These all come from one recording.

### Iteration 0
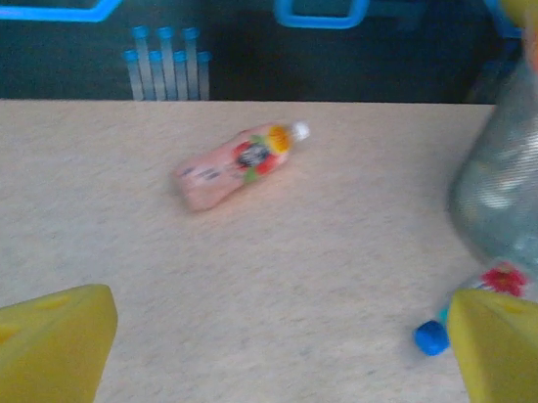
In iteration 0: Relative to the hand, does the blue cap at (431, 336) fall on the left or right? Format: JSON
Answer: {"result": "right"}

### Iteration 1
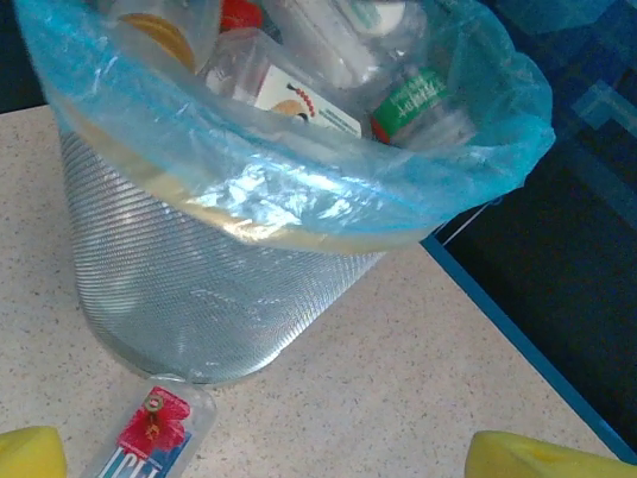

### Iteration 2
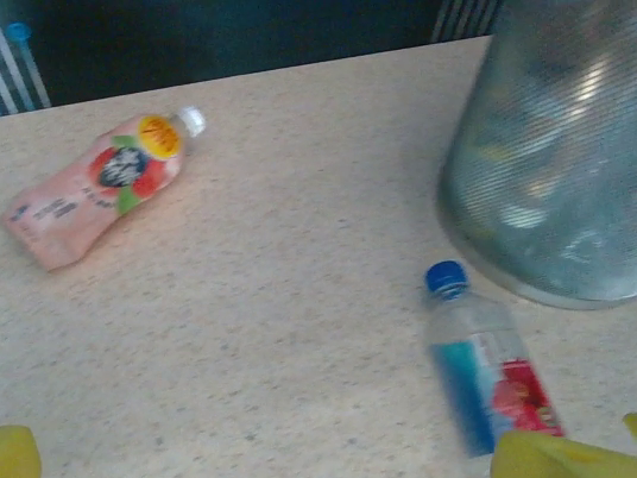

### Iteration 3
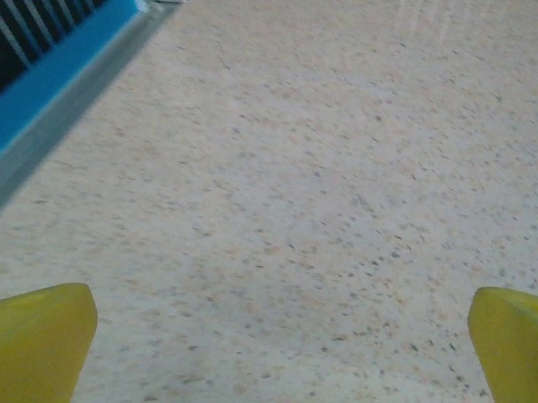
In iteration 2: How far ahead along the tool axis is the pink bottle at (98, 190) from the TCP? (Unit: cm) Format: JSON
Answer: {"result_cm": 31.4}
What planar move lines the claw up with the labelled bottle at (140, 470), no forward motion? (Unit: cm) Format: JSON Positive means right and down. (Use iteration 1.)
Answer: {"right_cm": -8.1, "down_cm": 17.6}
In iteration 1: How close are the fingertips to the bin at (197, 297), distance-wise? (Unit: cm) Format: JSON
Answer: {"result_cm": 17.4}
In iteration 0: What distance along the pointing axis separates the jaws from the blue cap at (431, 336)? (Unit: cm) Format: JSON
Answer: {"result_cm": 19.9}
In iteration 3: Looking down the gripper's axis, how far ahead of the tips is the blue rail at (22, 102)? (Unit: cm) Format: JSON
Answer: {"result_cm": 26.8}
